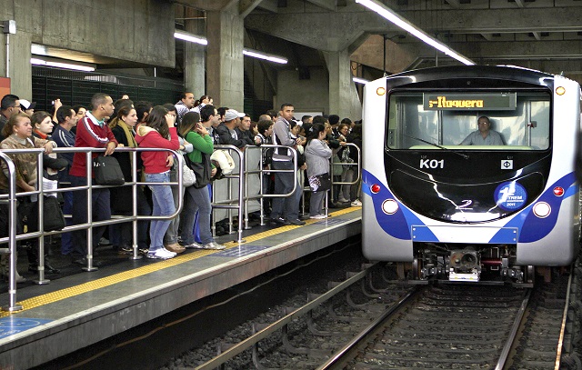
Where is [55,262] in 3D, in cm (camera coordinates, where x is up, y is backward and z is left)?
(-78, -909, 239)

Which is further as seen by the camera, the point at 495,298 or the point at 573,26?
the point at 573,26

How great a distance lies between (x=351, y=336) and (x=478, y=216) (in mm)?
2263

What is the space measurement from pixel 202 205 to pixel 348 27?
1836cm

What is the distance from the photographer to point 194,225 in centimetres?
1031

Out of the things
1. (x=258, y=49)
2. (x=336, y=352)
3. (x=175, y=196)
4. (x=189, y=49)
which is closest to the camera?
(x=336, y=352)

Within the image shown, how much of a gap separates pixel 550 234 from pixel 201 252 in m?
3.94

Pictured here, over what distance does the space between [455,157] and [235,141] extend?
2.86 meters

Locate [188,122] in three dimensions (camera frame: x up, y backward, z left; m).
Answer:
(0.68, -9.72, 1.11)

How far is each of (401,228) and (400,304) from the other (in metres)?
0.88

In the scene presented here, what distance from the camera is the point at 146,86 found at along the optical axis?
75.5 feet

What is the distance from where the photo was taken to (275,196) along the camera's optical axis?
12359mm

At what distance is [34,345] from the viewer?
5.71 meters

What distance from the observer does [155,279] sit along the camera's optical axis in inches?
311

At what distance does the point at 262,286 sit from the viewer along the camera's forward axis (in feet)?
35.5

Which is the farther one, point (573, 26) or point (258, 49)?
point (258, 49)

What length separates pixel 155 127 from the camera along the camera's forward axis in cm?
921

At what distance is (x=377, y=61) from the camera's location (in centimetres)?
3684

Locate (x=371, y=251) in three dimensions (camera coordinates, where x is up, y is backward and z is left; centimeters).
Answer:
(-79, -1070, -96)

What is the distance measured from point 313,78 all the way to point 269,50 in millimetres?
2100

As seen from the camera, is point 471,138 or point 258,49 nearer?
point 471,138

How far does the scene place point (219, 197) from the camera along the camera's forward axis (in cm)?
1191

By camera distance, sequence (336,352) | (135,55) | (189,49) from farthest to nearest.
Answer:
(189,49), (135,55), (336,352)
